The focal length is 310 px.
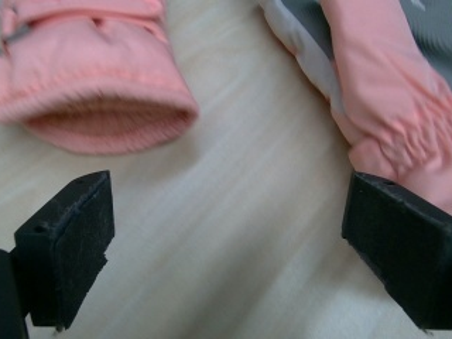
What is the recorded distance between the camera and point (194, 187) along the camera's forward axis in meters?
0.15

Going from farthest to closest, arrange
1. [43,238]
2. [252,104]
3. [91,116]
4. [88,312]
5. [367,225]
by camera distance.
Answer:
[252,104] → [91,116] → [88,312] → [367,225] → [43,238]

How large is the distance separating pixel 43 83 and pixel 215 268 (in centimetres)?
10.3

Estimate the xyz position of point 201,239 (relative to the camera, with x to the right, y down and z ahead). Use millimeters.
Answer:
(-11, 31, 136)

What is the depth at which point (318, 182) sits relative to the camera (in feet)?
0.51

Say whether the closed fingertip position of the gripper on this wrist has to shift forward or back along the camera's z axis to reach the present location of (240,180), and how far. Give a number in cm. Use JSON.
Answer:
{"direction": "forward", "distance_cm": 3.8}

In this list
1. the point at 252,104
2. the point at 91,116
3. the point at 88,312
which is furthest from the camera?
the point at 252,104

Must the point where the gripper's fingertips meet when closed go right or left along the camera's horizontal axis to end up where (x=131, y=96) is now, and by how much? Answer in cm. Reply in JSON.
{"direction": "left", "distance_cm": 3.8}

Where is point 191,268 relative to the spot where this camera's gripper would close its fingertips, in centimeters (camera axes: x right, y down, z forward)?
(-1.6, 3.6, 1.8)

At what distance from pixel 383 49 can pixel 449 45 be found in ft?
0.13

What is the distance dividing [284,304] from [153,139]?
0.10 m

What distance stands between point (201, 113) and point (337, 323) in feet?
0.38

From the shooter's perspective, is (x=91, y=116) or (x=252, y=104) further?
(x=252, y=104)

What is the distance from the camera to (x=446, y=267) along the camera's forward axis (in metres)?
0.07

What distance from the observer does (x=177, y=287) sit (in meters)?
0.13

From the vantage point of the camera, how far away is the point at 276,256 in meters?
0.14

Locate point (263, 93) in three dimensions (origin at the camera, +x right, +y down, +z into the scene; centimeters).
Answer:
(2.1, -4.3, 17.6)

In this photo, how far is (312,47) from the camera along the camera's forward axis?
0.17 meters

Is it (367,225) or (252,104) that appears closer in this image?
(367,225)

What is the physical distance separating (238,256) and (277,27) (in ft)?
0.45

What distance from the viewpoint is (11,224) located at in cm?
13.1

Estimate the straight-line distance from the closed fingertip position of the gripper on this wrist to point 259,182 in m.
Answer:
0.04

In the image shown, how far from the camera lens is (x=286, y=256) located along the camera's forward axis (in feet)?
0.45

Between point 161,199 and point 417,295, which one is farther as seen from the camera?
point 161,199

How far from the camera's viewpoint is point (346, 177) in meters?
0.16

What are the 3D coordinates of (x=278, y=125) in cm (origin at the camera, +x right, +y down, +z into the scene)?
(2.8, -2.4, 16.7)
